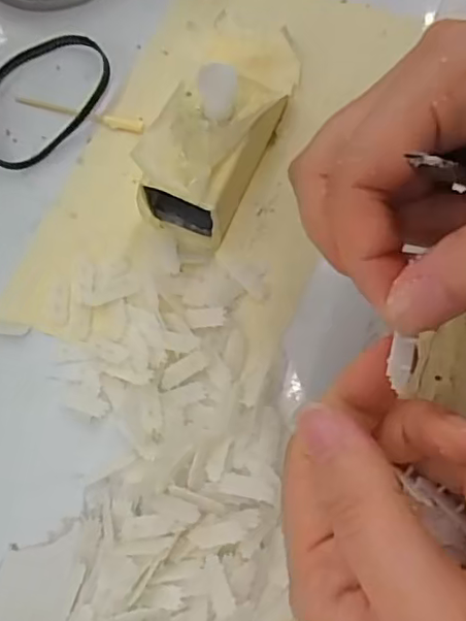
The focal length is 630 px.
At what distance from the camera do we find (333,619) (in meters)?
0.15

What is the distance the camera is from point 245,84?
23.7 cm

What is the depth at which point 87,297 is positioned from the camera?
243 millimetres

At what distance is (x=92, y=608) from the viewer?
0.21 metres

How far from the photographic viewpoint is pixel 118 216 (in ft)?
0.84

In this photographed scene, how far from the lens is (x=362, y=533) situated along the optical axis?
0.458 ft

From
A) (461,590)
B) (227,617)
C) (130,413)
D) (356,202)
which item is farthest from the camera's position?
(130,413)

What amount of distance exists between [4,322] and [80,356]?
34 millimetres

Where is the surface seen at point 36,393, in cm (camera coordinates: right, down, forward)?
(-7.3, 3.1, 23.4)

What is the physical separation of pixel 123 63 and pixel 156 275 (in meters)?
0.10

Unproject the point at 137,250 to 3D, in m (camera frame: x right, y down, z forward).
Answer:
(-0.038, -0.024, 0.250)

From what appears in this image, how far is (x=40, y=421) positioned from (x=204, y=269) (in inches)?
3.30

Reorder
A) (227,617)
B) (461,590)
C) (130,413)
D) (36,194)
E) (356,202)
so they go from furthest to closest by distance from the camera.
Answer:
1. (36,194)
2. (130,413)
3. (227,617)
4. (356,202)
5. (461,590)

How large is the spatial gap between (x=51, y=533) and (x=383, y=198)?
0.516ft

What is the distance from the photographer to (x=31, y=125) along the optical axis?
0.897 ft

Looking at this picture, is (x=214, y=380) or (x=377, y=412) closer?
(x=377, y=412)

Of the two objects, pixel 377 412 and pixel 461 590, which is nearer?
pixel 461 590

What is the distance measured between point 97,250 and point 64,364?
4.8 cm

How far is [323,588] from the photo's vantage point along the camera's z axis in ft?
0.52

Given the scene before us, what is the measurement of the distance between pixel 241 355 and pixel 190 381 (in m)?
0.02

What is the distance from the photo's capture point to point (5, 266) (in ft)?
0.83

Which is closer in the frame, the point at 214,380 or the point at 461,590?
the point at 461,590

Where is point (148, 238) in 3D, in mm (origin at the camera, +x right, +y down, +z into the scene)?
(-34, -29, 252)
